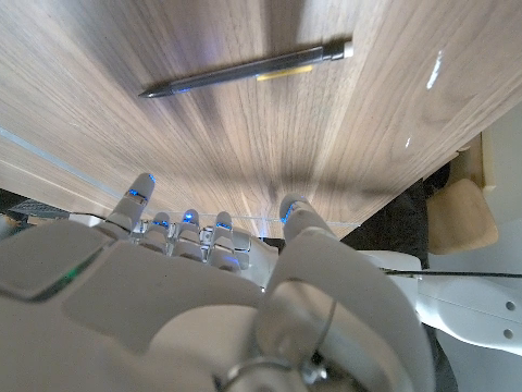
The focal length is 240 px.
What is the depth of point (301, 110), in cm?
18.4
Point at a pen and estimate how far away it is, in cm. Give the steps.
Pixel: (248, 71)
Edges: (153, 97), (352, 47)
Size in the image = √((352 − 153)² + (97 − 47)²) = 205 px
Physical size ≈ 13.7 cm
Depth = focal length × physical size / size in the image = 240 × 13.7 / 205 = 16.0 cm
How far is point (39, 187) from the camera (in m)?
0.464
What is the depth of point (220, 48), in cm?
14.2
